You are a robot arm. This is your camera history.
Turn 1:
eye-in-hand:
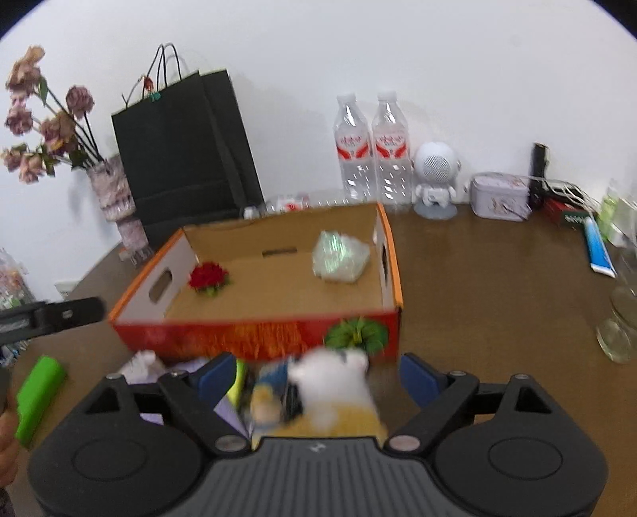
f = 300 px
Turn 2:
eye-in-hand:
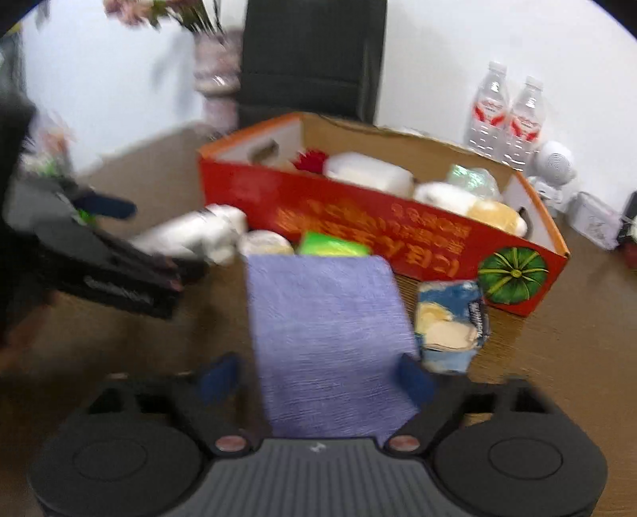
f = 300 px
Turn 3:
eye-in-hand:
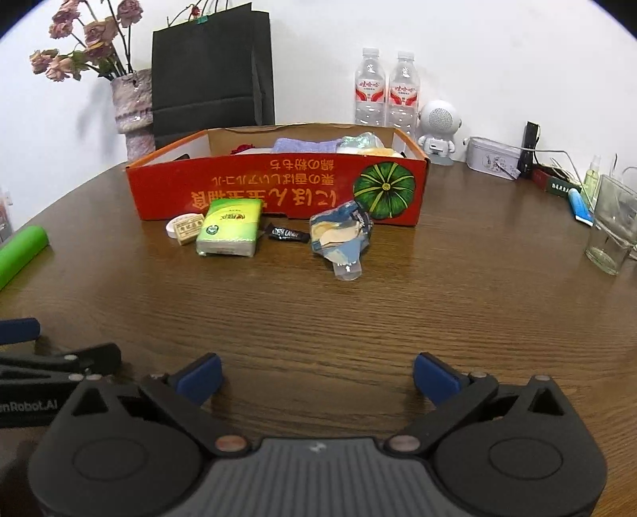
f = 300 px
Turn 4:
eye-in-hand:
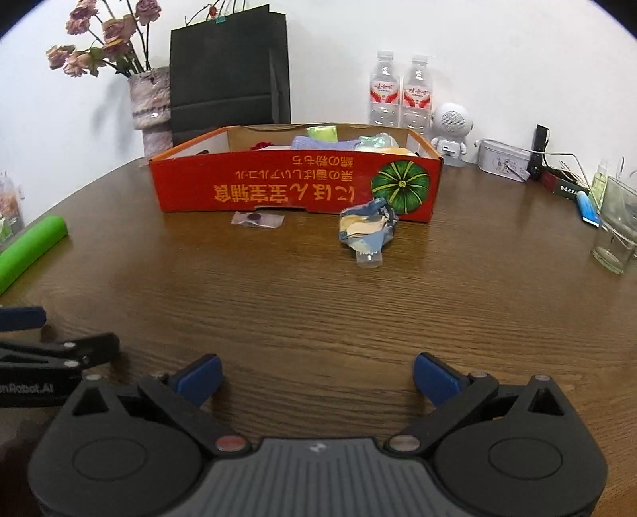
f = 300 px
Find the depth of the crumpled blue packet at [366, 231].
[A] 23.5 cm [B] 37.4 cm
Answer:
[A]
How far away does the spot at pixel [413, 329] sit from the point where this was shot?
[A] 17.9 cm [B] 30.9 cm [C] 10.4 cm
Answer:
[A]
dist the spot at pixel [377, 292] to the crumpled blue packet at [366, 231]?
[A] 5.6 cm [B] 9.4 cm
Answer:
[A]
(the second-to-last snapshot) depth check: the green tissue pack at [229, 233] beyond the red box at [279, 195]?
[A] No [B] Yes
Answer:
[A]
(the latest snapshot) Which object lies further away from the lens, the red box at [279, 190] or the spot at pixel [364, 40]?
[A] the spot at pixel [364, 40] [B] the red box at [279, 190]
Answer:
[A]
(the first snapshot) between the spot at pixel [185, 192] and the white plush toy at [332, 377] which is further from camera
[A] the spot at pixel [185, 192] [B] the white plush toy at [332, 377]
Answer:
[A]
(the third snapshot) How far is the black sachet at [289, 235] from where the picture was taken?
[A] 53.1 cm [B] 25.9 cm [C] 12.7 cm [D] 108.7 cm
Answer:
[B]
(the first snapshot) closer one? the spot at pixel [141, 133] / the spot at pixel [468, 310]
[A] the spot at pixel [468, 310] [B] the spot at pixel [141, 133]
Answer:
[A]
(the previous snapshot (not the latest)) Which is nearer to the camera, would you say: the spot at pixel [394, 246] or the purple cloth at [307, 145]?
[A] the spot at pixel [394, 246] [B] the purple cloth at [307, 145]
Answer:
[A]
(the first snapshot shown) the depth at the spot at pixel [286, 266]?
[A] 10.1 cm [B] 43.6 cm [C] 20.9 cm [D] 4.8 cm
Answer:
[B]
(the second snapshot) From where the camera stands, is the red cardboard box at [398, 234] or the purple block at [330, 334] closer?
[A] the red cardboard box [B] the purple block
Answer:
[B]
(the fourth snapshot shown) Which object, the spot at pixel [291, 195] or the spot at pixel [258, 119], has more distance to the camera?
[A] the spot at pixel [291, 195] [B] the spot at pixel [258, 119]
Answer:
[B]
